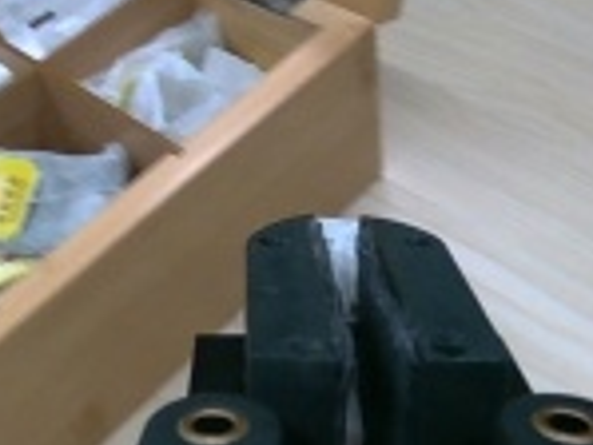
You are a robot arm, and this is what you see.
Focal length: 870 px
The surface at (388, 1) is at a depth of 11 in.
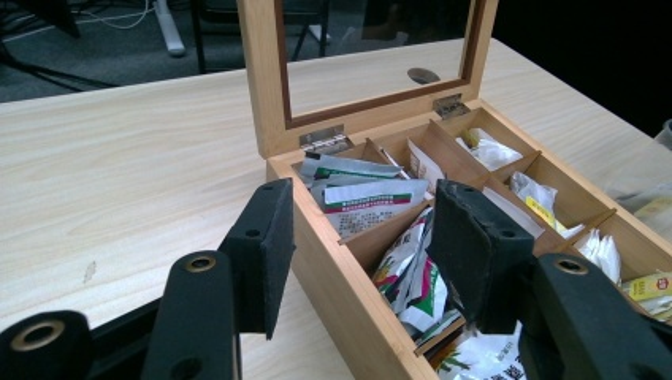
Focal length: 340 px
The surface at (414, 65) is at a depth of 12 in.
